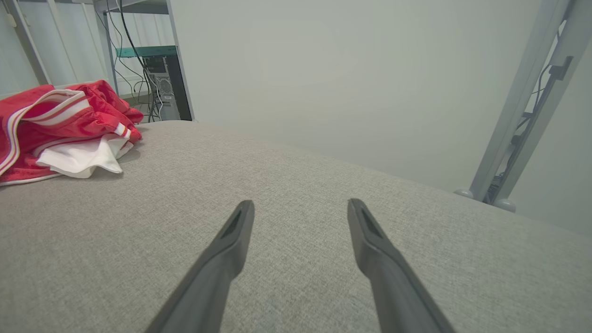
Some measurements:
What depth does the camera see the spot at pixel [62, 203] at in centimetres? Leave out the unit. 21.0
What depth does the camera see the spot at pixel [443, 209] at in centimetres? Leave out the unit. 21.4
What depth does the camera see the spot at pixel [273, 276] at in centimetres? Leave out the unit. 13.5
